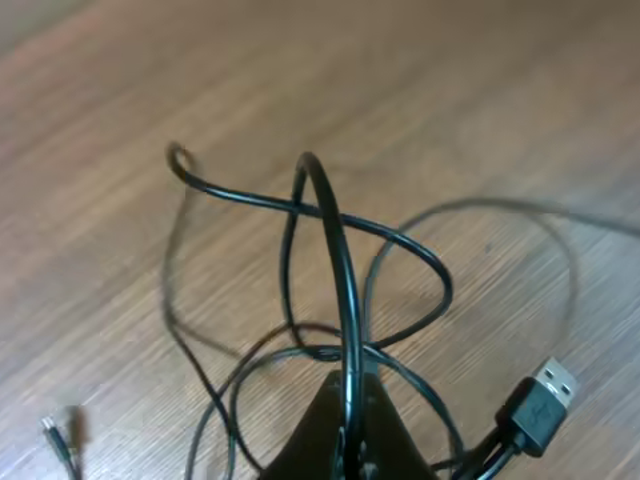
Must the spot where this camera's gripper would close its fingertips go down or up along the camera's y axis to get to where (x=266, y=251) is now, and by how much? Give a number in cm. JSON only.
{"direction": "up", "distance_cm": 2.6}

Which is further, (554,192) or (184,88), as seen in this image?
(184,88)

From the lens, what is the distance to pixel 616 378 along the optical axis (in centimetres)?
24.4

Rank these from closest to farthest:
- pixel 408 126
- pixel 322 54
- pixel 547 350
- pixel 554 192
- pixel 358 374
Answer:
pixel 358 374
pixel 547 350
pixel 554 192
pixel 408 126
pixel 322 54

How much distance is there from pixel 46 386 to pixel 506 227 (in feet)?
1.02

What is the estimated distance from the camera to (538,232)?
277mm

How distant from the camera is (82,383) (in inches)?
10.96

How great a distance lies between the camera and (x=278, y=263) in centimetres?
28.9

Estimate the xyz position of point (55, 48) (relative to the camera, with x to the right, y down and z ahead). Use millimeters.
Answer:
(-213, -155, 366)

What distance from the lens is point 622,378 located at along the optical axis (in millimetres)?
244

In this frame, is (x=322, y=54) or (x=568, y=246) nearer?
(x=568, y=246)

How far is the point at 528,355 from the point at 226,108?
0.893 feet

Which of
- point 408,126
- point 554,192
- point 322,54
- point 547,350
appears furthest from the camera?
point 322,54

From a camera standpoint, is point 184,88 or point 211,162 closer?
point 211,162

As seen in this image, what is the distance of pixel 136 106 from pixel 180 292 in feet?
0.50

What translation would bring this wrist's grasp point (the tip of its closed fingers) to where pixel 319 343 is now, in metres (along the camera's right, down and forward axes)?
(-0.007, 0.030, 0.175)

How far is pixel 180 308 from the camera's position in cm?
28.7

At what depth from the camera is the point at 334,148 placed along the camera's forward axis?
312mm

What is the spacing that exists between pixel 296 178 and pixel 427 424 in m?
0.18

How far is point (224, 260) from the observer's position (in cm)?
29.4

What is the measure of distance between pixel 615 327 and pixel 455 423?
11.8cm

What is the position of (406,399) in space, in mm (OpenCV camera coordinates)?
(52, 95, 254)

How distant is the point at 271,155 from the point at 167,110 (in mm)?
91

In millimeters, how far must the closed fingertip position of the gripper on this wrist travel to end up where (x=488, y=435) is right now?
189

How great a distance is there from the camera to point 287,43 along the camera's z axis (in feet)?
1.14

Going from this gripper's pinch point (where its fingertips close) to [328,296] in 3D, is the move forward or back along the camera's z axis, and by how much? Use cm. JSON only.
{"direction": "forward", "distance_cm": 18.4}

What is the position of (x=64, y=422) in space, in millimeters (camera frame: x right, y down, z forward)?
(-153, 110, 272)
